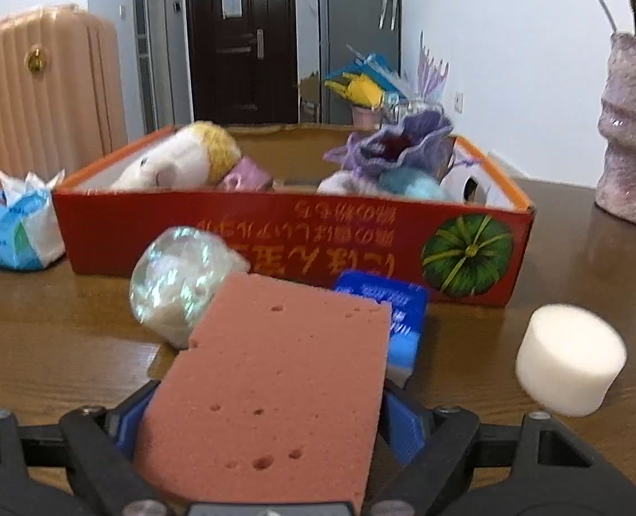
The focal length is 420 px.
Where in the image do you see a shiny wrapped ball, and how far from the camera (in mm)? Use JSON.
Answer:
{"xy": [179, 285], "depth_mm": 195}

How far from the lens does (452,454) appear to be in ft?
0.24

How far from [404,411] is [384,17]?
299.7 centimetres

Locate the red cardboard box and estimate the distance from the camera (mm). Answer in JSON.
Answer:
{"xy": [298, 231], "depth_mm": 253}

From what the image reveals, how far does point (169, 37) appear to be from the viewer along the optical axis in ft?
11.58

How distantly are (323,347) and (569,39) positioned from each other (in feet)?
3.63

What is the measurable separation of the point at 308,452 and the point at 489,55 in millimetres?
1576

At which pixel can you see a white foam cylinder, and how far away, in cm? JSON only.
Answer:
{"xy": [571, 367], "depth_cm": 17.2}

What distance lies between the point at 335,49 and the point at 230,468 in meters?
2.96

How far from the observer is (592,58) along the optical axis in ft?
2.44

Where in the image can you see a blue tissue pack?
(389,305)

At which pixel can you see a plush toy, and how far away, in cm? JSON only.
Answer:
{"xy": [179, 160], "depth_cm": 28.8}

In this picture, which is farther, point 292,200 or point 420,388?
point 292,200

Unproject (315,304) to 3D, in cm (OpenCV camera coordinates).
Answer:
(-0.1, 1.6, 14.8)

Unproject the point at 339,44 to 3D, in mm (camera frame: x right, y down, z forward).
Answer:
(179, -1462, 2636)

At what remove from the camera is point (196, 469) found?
0.09 metres

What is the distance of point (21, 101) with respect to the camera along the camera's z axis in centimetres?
35.8

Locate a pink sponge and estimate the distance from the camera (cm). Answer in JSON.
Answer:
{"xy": [276, 384], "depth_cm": 11.8}

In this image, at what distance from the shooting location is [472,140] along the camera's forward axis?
156.0 cm

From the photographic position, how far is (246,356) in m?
0.13

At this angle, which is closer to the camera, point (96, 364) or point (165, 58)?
point (96, 364)

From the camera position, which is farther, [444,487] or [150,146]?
[150,146]

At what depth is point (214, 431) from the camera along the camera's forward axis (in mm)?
103
